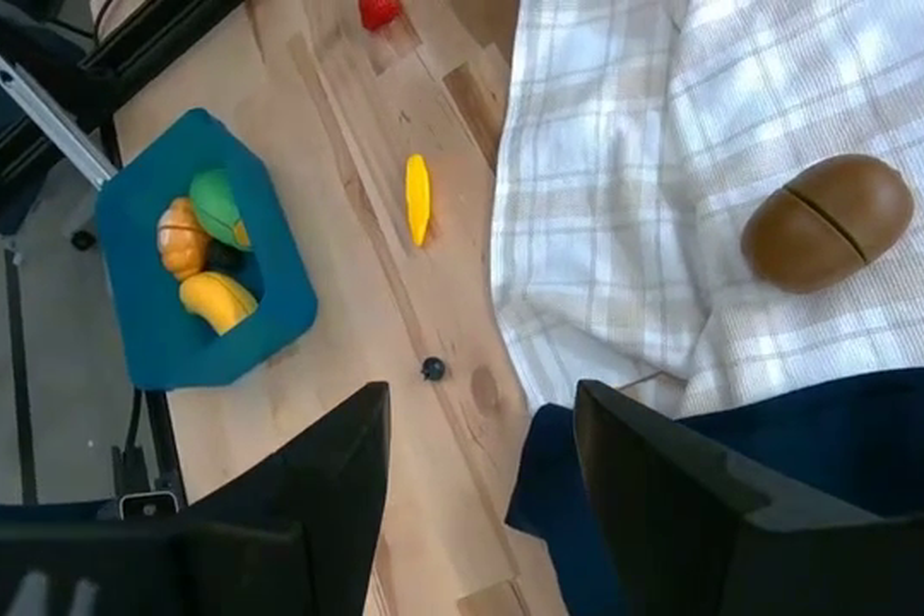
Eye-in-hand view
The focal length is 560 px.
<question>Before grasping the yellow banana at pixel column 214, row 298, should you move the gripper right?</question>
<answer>No.</answer>
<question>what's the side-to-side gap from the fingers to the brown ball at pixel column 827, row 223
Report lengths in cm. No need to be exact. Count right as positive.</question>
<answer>+15</answer>
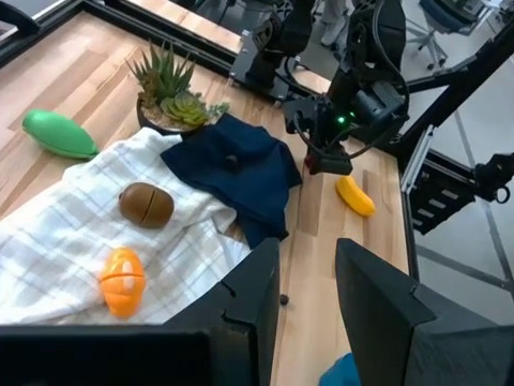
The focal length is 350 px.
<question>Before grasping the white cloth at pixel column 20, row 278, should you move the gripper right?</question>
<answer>No.</answer>
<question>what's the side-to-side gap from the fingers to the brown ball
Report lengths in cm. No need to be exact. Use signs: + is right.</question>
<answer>-18</answer>
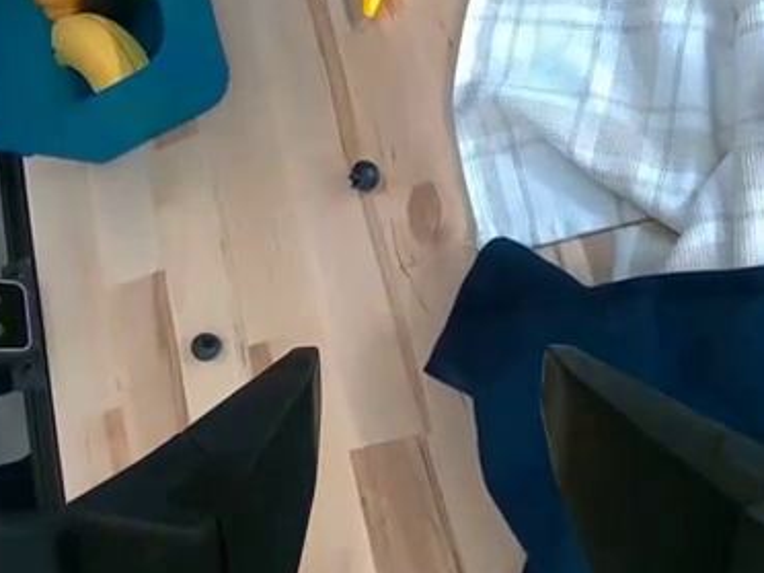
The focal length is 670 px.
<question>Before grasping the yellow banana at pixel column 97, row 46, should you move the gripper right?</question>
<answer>No.</answer>
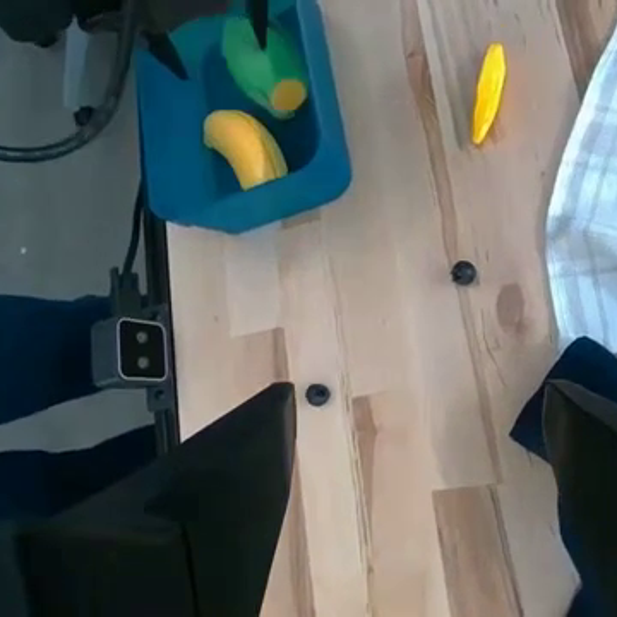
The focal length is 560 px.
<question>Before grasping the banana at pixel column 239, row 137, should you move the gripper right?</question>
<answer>No.</answer>
